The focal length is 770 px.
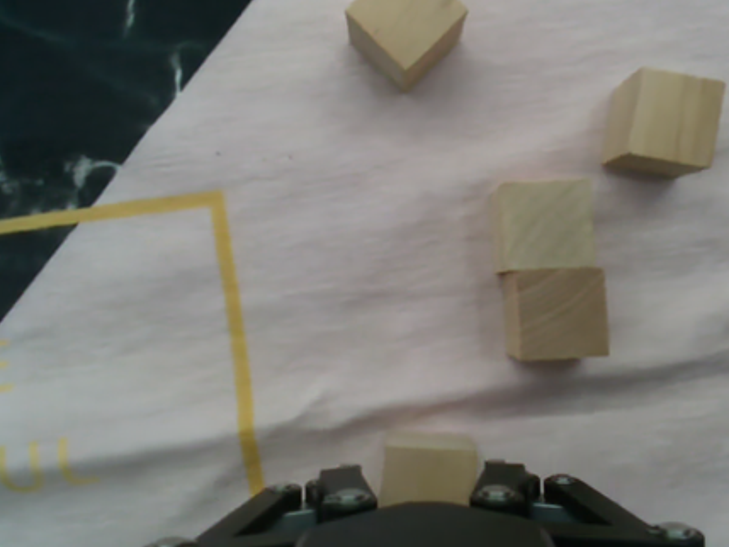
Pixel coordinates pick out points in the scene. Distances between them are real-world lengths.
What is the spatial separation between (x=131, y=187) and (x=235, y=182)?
0.036m

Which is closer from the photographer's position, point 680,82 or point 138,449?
point 680,82

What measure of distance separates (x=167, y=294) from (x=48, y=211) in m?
0.051

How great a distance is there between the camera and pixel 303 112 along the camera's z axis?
283mm

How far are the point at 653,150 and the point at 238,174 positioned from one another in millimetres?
146

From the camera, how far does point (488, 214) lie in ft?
0.915

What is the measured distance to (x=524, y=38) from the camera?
0.920ft

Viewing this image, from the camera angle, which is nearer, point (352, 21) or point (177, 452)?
point (352, 21)

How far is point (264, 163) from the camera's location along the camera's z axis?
283 mm

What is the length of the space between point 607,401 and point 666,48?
0.439ft

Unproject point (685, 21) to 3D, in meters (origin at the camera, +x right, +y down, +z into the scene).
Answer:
(0.120, -0.095, 0.278)

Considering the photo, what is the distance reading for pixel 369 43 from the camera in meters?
0.262

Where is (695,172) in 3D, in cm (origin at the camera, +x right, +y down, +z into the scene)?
(11.5, -3.5, 25.8)

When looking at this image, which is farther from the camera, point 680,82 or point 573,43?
point 573,43

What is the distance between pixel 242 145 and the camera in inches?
11.14

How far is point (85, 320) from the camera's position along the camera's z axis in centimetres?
28.3

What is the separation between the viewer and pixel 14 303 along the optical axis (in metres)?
0.284

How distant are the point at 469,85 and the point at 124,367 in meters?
0.160

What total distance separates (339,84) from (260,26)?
0.115ft

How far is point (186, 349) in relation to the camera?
281 millimetres

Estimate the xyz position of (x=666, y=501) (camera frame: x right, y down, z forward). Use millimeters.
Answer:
(110, 83, 273)
